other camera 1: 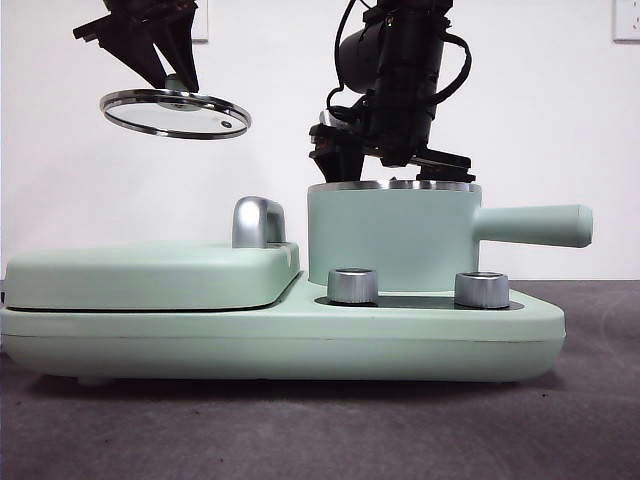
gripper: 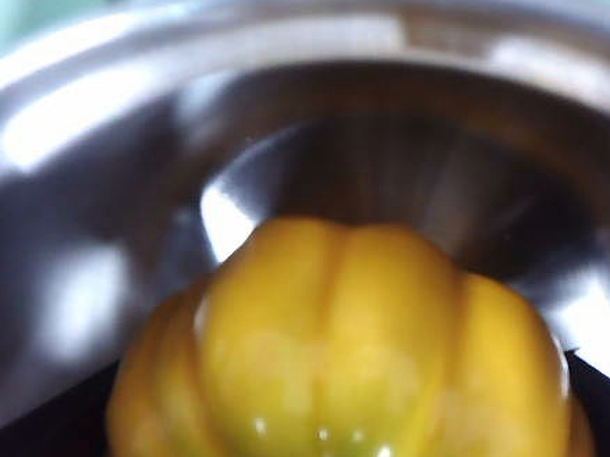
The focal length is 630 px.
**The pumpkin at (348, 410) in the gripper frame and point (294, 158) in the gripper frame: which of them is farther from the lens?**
point (294, 158) in the gripper frame

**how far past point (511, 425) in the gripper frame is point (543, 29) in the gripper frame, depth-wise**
approximately 2.5 centimeters

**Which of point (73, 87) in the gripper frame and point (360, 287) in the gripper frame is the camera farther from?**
point (73, 87) in the gripper frame

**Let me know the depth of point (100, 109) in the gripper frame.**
approximately 11.4 centimeters

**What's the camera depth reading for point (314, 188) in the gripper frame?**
approximately 13.0 centimeters

